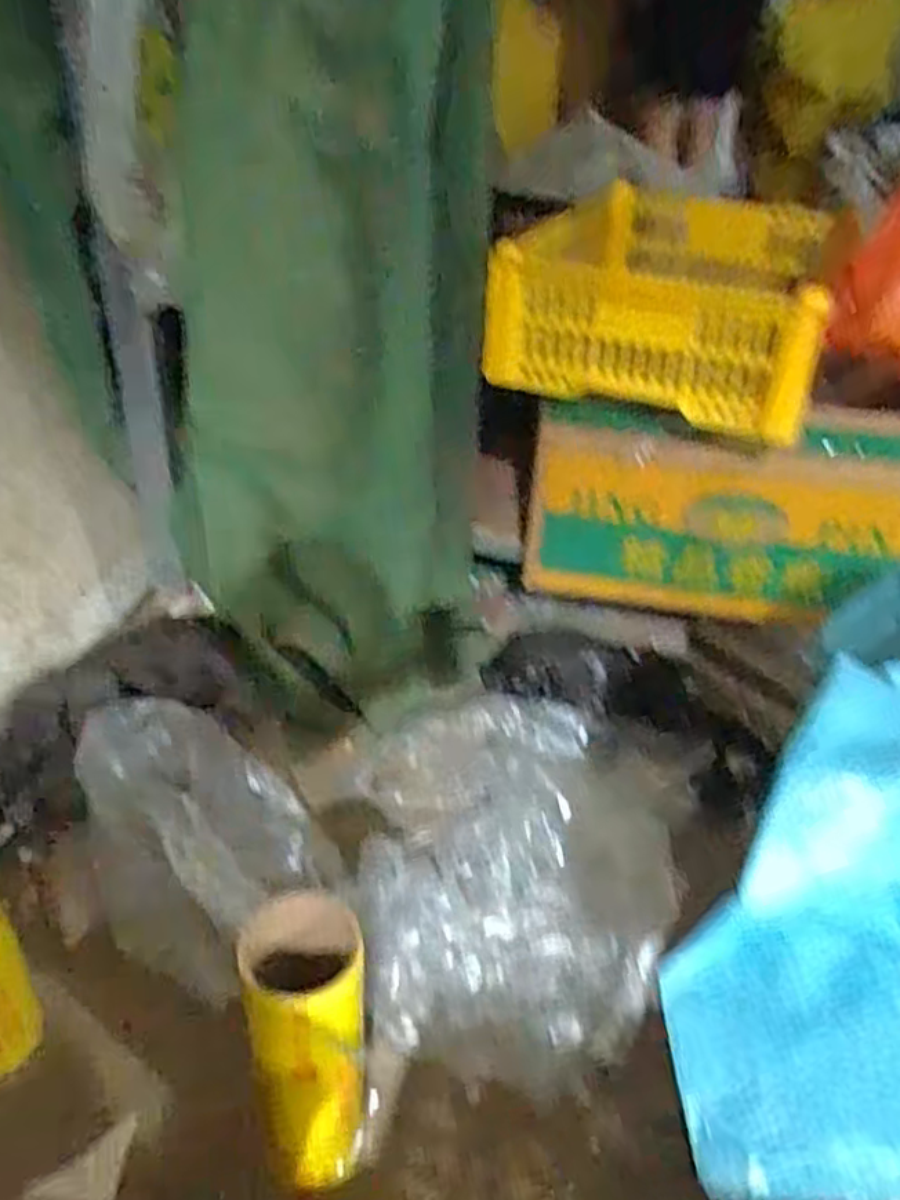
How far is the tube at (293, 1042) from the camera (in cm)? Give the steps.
Edges: (300, 891), (306, 1191)
True span ≈ 23.8 cm
Span in pixels = √((306 - 300)² + (1191 - 891)²) = 300 px
Focal length ≈ 890 px
Distance from the camera = focal length × true span / span in pixels = 890 × 23.8 / 300 = 70.6 cm
